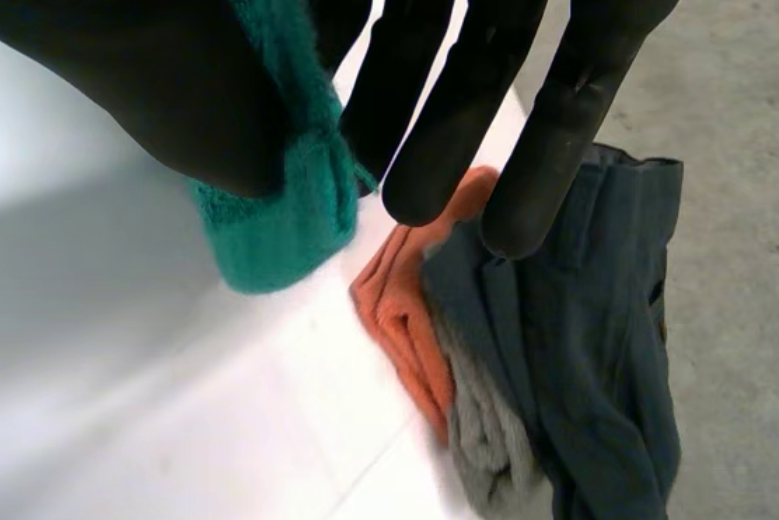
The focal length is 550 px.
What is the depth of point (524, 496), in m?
0.344
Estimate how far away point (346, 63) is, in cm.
46.2
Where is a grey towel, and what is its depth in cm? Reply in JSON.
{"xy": [496, 466], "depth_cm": 35.3}
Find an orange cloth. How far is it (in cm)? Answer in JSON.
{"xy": [387, 295], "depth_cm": 37.2}
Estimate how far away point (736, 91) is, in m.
0.597
